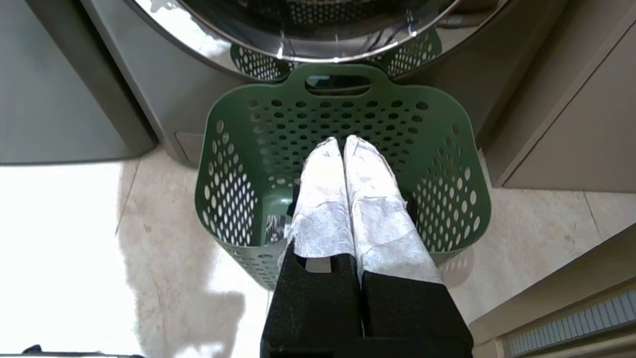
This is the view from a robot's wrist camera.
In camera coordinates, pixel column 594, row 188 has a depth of 0.814 m.
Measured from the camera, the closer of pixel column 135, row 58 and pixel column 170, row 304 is pixel column 135, row 58.
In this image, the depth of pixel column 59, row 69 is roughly 0.623 m.
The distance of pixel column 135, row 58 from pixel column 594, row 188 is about 0.910 m.
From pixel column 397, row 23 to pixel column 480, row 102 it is 0.229 m.
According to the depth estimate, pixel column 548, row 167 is 0.763 m from the camera.
